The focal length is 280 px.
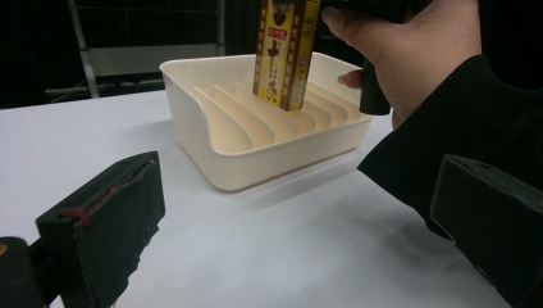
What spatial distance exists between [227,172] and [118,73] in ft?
5.507

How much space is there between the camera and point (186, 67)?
31.3 centimetres

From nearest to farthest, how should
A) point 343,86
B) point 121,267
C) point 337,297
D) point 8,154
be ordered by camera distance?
point 121,267 < point 337,297 < point 8,154 < point 343,86

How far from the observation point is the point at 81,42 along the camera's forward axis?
139.4cm

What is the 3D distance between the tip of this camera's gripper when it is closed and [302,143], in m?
0.172

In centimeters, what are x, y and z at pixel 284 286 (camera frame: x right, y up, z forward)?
(0.9, -9.4, 19.7)

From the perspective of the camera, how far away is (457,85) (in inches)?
5.97

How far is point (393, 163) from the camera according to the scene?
0.176 meters

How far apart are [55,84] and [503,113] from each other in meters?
2.173

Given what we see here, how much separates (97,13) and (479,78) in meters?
1.926

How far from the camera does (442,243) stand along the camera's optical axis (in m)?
0.247

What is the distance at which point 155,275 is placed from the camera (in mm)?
194

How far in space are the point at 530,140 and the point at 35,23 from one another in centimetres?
202.4

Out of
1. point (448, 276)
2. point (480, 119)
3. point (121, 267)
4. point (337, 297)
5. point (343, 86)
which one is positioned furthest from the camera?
point (343, 86)

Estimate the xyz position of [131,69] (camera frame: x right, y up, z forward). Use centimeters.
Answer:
(-83.3, 50.1, 164.2)

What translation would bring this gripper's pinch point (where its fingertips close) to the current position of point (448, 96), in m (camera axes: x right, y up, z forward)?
(0.089, 0.039, 0.040)

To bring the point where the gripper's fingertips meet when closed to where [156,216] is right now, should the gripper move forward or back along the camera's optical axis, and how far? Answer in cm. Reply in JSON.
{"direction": "back", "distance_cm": 3.1}

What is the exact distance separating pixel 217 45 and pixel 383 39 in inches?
71.15

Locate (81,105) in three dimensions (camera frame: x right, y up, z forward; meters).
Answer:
(-0.275, 0.070, 0.398)

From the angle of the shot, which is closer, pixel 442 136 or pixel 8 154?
pixel 442 136

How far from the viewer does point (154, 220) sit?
0.266 feet

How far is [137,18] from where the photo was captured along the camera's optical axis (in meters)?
1.683

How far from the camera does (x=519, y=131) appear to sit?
0.147 m

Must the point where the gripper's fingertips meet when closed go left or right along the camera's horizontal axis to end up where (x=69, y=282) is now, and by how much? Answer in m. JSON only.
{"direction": "left", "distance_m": 0.050}

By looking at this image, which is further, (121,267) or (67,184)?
(67,184)

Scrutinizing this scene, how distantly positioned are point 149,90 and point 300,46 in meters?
2.033

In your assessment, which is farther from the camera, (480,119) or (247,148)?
(247,148)
